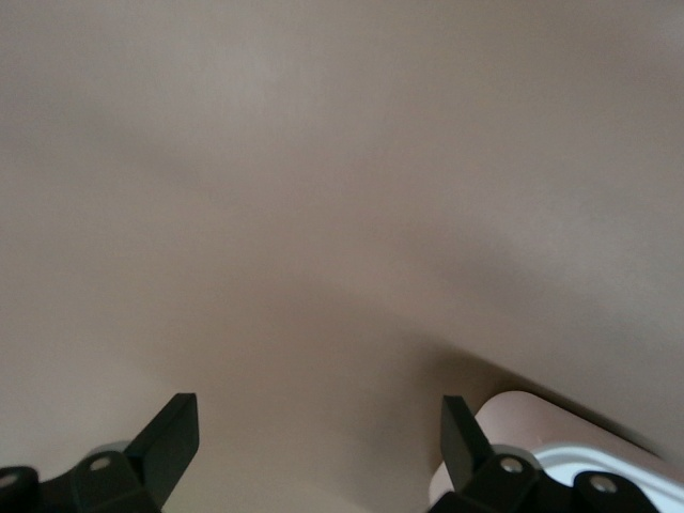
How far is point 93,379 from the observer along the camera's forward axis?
1.699ft

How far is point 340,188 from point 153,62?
233 mm

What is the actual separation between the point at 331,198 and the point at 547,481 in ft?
1.229

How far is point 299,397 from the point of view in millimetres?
511

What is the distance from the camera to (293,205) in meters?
0.455

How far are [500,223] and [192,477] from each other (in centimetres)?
50.5

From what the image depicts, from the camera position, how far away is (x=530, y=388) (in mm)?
496

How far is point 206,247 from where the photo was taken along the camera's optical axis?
471mm

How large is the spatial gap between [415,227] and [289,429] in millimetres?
298

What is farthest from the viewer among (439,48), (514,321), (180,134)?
(514,321)

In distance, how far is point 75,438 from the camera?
0.540 metres

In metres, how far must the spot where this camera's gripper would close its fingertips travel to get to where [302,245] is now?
0.314

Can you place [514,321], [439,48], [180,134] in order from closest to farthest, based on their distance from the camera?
[439,48] → [180,134] → [514,321]

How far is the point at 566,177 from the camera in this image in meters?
0.436

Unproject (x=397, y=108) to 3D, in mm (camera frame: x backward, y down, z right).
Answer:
(-427, -158, 53)

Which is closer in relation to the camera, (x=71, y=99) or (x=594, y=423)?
(x=71, y=99)

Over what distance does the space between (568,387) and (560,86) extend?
13.46 inches

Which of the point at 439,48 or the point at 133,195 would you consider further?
the point at 133,195

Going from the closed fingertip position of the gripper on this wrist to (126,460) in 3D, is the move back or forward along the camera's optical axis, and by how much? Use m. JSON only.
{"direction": "back", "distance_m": 0.054}

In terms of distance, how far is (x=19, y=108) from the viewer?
0.442 metres

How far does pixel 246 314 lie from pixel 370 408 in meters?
0.191

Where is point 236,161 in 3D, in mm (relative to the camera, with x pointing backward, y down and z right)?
(-447, -107, -117)

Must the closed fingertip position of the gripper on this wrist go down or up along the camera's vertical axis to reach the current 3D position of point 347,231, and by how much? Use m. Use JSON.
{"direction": "up", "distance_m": 0.095}

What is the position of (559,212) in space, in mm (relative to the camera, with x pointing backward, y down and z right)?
(-445, -53, 231)

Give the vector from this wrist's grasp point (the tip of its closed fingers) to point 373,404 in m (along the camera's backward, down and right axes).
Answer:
(-0.346, 0.115, 0.045)

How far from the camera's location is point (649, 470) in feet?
1.182

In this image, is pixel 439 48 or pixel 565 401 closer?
pixel 439 48
